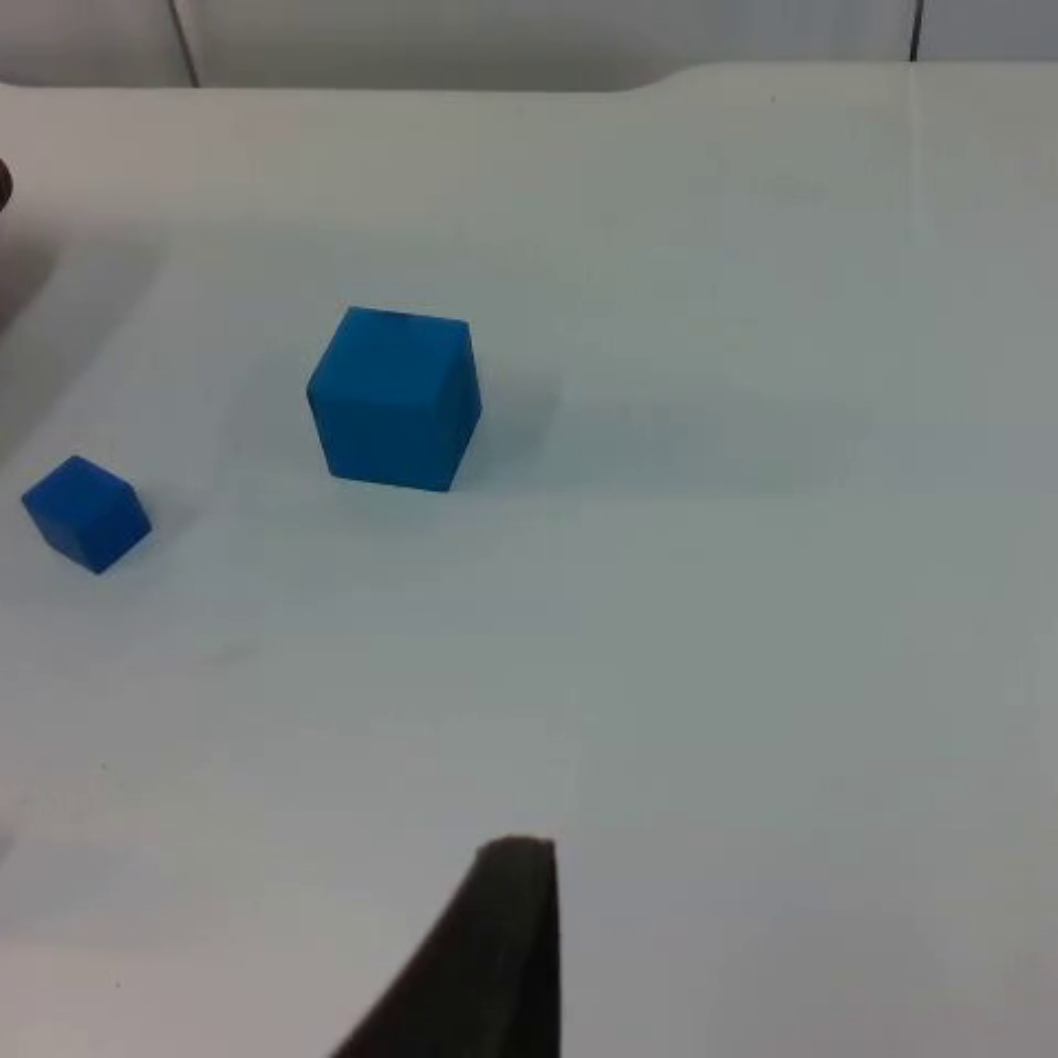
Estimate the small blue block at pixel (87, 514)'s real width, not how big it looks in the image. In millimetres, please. Just about 39 mm.
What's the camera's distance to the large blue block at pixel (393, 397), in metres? 0.498 m.
